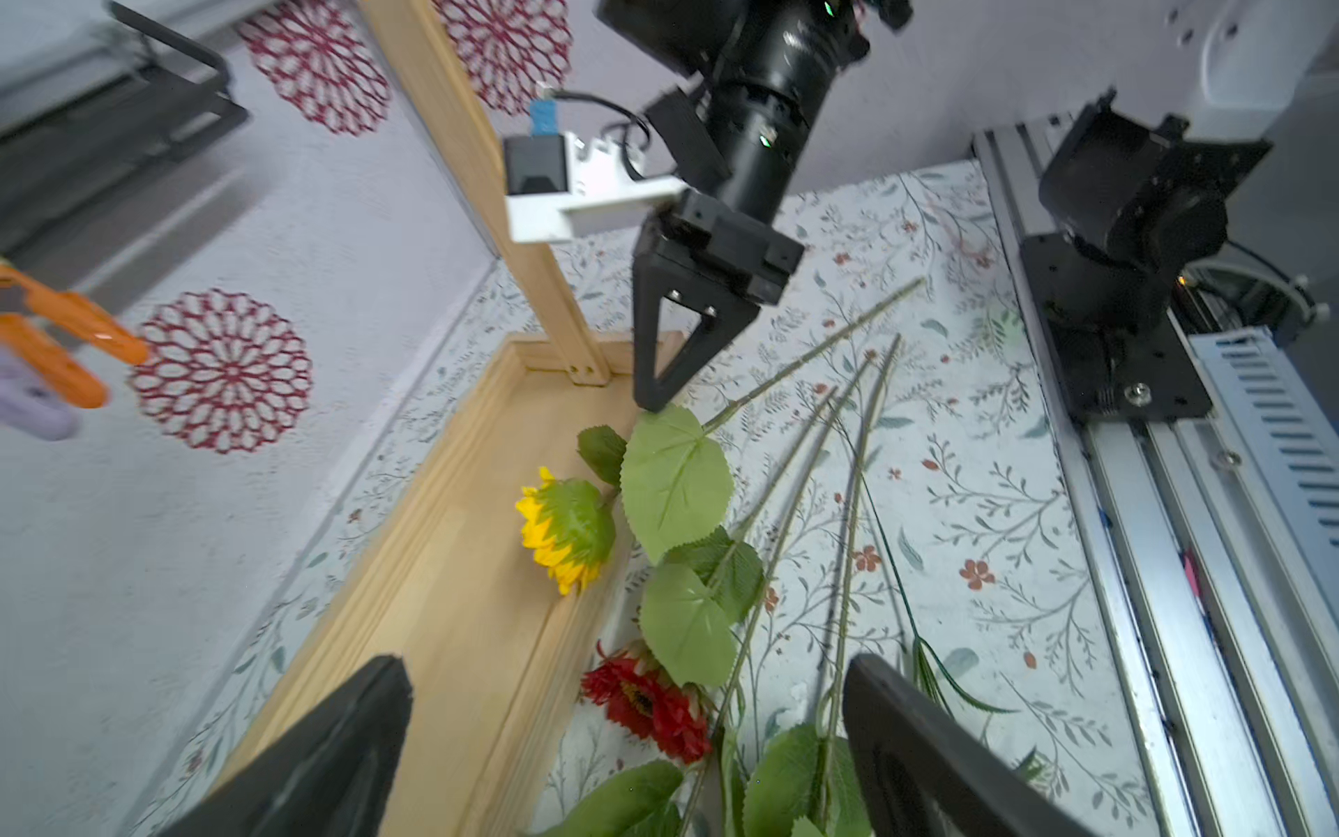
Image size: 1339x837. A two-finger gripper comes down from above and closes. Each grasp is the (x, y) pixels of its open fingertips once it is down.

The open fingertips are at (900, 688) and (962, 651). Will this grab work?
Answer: Yes

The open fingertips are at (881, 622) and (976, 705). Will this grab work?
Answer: No

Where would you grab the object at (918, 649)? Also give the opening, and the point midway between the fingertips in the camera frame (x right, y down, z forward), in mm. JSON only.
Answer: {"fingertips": [[914, 689], [948, 641]], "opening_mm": 35, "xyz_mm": [177, 141, 280]}

